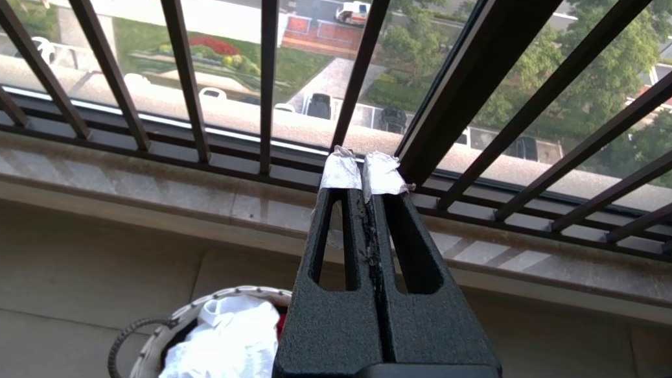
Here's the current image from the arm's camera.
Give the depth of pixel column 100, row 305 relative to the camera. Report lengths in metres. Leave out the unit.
0.840
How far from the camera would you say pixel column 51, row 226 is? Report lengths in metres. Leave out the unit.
0.885
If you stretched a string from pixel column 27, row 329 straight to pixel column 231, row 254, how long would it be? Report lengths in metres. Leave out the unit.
0.423
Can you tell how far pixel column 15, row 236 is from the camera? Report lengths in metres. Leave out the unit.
0.869
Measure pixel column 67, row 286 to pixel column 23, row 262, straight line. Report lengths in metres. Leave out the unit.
0.112
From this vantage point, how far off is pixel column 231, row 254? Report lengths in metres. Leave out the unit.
0.907
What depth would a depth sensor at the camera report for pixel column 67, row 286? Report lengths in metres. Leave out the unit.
0.844
